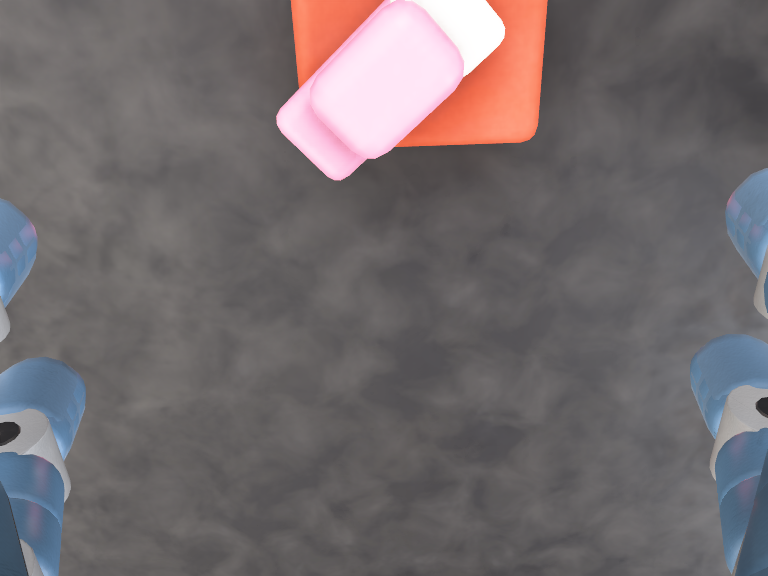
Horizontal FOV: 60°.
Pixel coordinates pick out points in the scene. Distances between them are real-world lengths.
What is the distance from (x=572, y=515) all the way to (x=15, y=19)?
542mm

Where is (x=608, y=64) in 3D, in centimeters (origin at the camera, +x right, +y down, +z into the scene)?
(13.2, -13.2, 38.9)

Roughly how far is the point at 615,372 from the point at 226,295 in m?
0.291

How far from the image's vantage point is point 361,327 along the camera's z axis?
18.69 inches

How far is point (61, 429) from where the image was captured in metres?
0.130

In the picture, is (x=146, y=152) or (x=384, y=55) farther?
(x=146, y=152)

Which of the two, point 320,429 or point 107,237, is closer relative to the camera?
point 107,237

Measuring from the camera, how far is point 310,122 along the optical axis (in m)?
0.336

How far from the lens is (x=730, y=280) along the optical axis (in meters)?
0.459

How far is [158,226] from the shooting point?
0.436m

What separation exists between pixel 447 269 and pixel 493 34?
0.593ft

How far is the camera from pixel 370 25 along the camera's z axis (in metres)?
0.297

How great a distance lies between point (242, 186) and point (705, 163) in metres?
0.294

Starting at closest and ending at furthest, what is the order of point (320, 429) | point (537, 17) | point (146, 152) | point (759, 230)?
point (759, 230) < point (537, 17) < point (146, 152) < point (320, 429)

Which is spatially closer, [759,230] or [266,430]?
[759,230]

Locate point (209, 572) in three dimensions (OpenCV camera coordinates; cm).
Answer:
(-15.8, 25.7, 59.7)

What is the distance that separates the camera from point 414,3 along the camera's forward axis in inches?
11.63

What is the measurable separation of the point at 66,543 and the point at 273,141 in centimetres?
41.3

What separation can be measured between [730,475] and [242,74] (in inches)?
13.81

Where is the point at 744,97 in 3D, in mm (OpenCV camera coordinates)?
(217, -115, 399)

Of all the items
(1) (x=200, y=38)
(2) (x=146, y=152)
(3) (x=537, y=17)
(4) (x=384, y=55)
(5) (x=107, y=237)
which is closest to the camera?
(4) (x=384, y=55)

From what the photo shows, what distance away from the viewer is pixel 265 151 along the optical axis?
1.354 feet

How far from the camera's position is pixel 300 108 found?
333 mm
